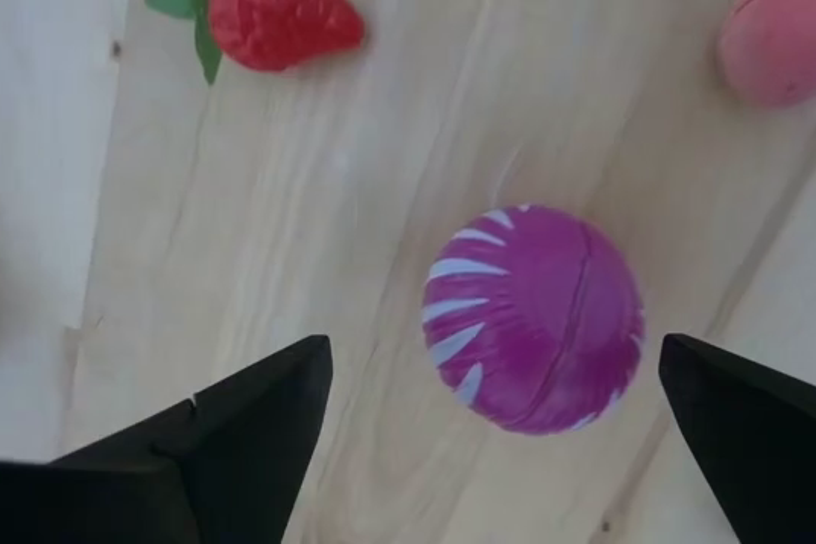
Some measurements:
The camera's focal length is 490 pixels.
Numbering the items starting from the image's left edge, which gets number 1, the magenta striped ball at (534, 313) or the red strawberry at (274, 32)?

the red strawberry

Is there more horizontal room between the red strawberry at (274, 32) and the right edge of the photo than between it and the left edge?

yes

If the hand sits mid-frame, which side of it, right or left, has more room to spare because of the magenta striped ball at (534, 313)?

left

